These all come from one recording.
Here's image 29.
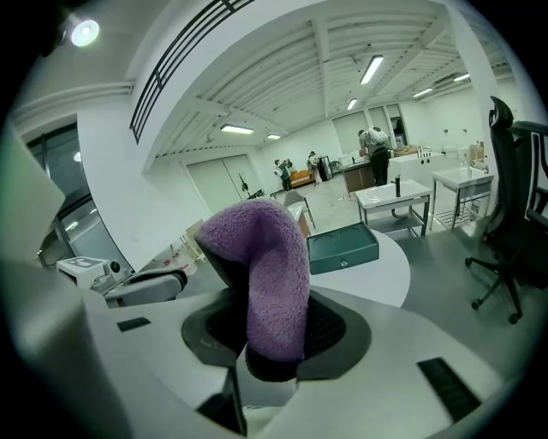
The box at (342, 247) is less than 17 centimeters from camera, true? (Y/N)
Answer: N
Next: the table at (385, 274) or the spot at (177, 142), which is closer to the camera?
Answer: the table at (385, 274)
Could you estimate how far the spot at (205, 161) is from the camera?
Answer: 367.6 centimeters
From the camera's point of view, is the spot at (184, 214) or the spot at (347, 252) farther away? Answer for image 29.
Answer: the spot at (184, 214)
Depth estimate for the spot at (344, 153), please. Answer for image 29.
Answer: 473.4 centimeters
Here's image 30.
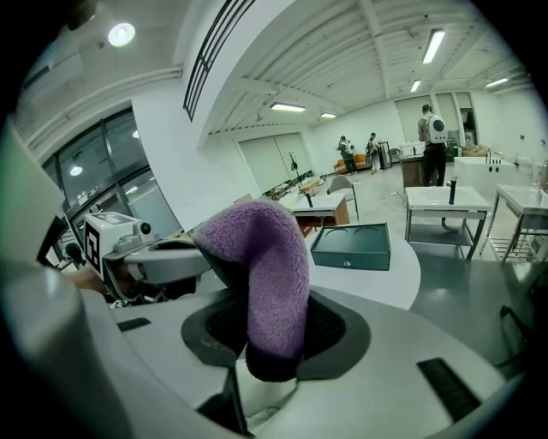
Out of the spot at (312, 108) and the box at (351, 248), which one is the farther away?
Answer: the spot at (312, 108)
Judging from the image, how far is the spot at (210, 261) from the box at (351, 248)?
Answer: 38.8 centimeters
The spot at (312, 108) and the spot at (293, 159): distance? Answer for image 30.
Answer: 200.0 centimeters
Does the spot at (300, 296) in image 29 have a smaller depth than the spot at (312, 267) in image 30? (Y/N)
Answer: Y
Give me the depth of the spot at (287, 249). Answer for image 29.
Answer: 7.9 centimeters
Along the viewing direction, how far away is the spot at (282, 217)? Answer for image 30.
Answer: 8.1 centimeters
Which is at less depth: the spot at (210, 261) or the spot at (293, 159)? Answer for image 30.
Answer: the spot at (210, 261)
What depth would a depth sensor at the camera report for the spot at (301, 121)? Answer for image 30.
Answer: 438.6 centimeters
